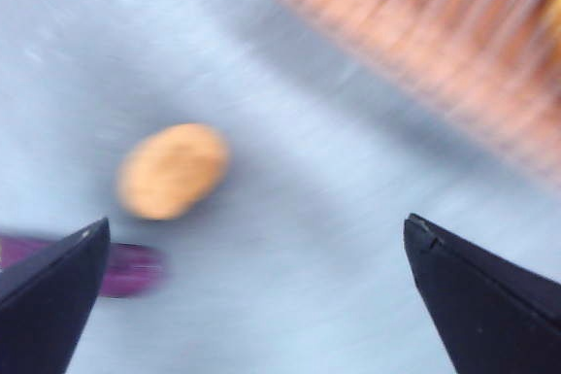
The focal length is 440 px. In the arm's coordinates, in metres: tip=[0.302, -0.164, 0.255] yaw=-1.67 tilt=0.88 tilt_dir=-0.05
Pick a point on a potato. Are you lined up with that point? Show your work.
Potato: at (174, 170)
Where the gripper would land if lowered straight down: (278, 329)
Offset right in the picture ≈ -0.077 m
Offset up in the picture ≈ 0.111 m
Picture right, in the arm's axes = (cos(yaw), sin(yaw)) = (cos(-1.67), sin(-1.67)) = (-0.099, -0.995)
Picture up, in the arm's axes = (-sin(yaw), cos(yaw)) = (0.995, -0.099)
Move = offset right × picture right + offset up × picture up = -0.077 × (-0.099, -0.995) + 0.111 × (0.995, -0.099) = (0.118, 0.066) m
Target = tip + move = (0.302, -0.164) + (0.118, 0.066) = (0.420, -0.098) m
Distance to move = √(0.118² + 0.066²) = 0.135 m
Lined up (within 0.02 m)? 0.135 ≥ 0.02, so no
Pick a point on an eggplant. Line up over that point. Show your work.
Eggplant: at (128, 269)
Where the gripper would land if lowered straight down: (278, 329)
Offset right in the picture ≈ -0.112 m
Offset up in the picture ≈ 0.040 m
Picture right, in the arm's axes = (cos(yaw), sin(yaw)) = (cos(-1.67), sin(-1.67)) = (-0.099, -0.995)
Picture up, in the arm's axes = (-sin(yaw), cos(yaw)) = (0.995, -0.099)
Move = offset right × picture right + offset up × picture up = -0.112 × (-0.099, -0.995) + 0.040 × (0.995, -0.099) = (0.051, 0.107) m
Target = tip + move = (0.302, -0.164) + (0.051, 0.107) = (0.353, -0.057) m
Distance to move = √(0.051² + 0.107²) = 0.119 m
Lined up before moving (within 0.02 m)? 0.119 ≥ 0.02, so no
